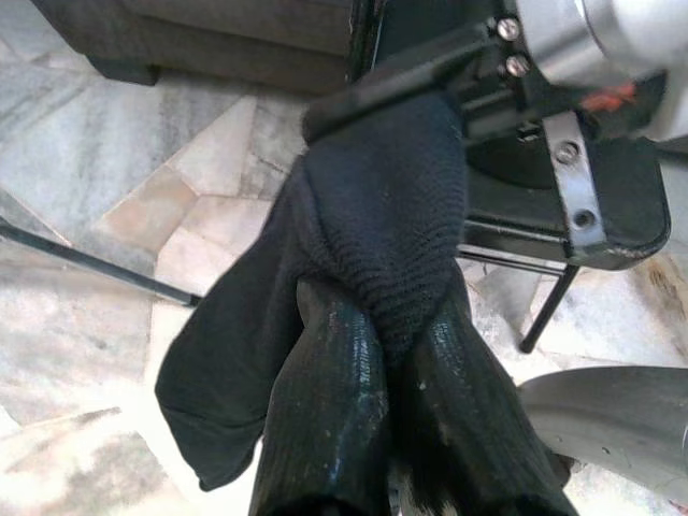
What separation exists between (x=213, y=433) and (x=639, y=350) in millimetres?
849

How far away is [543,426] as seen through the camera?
0.367m

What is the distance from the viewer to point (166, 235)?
80.5 centimetres

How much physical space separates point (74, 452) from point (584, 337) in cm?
89.8

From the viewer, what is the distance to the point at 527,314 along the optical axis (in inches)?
31.54

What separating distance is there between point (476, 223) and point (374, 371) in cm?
40.4

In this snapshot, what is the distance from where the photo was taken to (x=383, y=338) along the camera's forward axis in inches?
2.66

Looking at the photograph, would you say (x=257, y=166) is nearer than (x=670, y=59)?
No

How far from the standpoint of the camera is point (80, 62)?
3.009ft

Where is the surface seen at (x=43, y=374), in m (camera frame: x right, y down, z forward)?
(-0.503, 0.187, 0.707)

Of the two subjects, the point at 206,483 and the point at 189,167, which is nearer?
the point at 206,483

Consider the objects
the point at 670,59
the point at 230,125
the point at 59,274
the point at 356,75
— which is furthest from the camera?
the point at 230,125

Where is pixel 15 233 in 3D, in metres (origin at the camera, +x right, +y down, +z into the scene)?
(-0.406, -0.036, 0.520)

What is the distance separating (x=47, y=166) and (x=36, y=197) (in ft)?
0.230

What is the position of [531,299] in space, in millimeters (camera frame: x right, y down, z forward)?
(356, 70, 813)

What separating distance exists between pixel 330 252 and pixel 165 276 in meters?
0.772

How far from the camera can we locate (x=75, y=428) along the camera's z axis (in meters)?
0.686

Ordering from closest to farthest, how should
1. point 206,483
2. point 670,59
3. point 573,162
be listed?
point 670,59 → point 573,162 → point 206,483

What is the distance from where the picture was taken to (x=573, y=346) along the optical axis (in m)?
0.782

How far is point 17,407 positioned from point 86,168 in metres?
0.448

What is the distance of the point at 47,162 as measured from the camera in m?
0.833

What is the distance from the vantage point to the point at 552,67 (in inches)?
4.93

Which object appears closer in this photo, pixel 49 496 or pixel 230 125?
pixel 49 496
